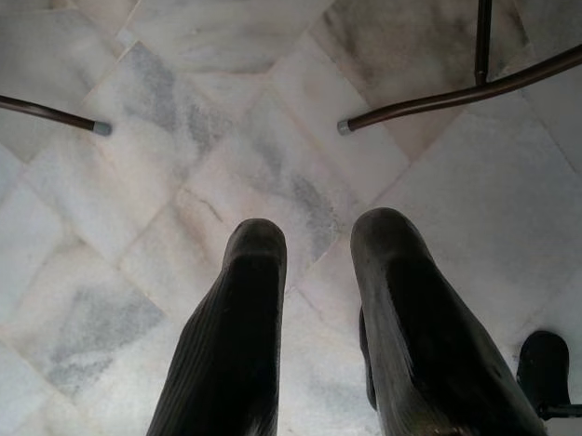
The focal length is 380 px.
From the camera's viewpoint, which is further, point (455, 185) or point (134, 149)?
point (134, 149)

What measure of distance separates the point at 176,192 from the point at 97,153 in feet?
0.618

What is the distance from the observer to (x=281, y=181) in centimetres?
70.9

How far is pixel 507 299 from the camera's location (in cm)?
65.0

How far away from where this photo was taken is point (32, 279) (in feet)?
2.487

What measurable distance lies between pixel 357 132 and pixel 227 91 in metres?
0.263

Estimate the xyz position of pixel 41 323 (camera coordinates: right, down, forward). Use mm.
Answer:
(-495, 209, 750)

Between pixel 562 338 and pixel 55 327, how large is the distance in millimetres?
936

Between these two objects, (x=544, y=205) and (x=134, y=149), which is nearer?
(x=544, y=205)

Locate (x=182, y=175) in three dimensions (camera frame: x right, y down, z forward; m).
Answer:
(-0.210, -0.083, 0.733)

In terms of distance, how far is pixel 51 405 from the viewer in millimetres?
738

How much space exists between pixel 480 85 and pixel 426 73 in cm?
17.9

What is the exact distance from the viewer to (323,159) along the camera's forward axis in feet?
2.304

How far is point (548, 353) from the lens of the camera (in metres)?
0.616

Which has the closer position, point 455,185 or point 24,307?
point 455,185

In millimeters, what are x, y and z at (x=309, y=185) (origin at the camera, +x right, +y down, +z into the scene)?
(35, -60, 702)

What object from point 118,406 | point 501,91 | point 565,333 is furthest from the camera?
point 118,406

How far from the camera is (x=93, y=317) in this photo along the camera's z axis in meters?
0.737

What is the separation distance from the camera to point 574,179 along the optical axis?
650 mm

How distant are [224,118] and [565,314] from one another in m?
0.703

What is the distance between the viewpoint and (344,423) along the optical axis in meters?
0.666

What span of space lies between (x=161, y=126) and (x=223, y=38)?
0.214m

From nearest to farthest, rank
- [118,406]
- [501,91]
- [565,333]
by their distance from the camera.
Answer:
[501,91] < [565,333] < [118,406]
